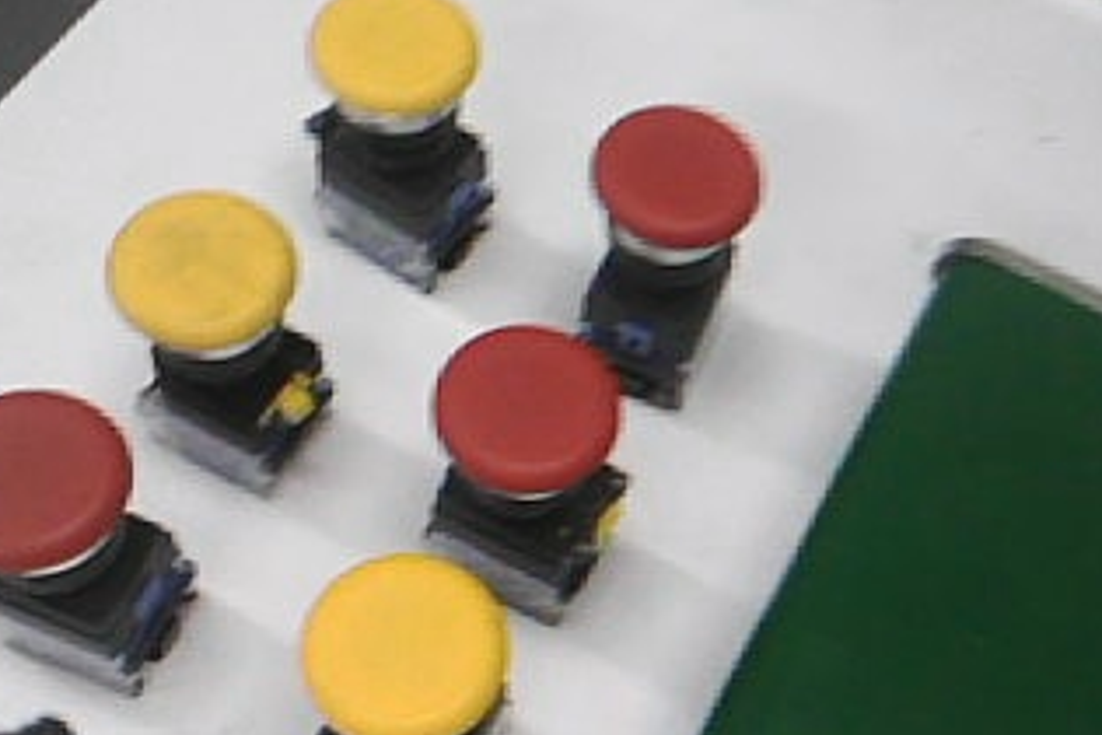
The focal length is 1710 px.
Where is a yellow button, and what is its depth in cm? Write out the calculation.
Position in the image: (407, 642)
Opposite edges: (302, 652), (509, 652)
Span in pixels = 509 - 302 = 207 px
Actual span ~ 3.7 cm
Distance from the camera = focal length * actual span / span in pixels = 1710 * 3.7 / 207 = 30.6 cm
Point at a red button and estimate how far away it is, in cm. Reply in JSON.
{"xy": [26, 481], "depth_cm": 32.4}
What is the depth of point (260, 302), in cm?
34.7
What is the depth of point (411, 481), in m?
0.41
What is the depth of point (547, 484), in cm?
33.6
